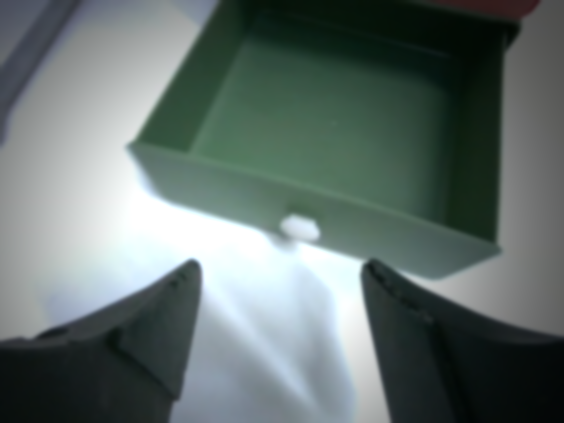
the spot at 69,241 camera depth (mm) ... 210
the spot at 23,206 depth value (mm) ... 219
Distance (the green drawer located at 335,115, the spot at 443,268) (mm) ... 134
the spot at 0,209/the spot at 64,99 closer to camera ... spot at 0,209
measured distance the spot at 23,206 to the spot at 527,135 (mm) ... 364
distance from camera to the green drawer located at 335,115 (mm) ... 259
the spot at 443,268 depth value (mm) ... 191
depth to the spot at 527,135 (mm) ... 268
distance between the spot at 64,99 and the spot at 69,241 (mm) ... 119
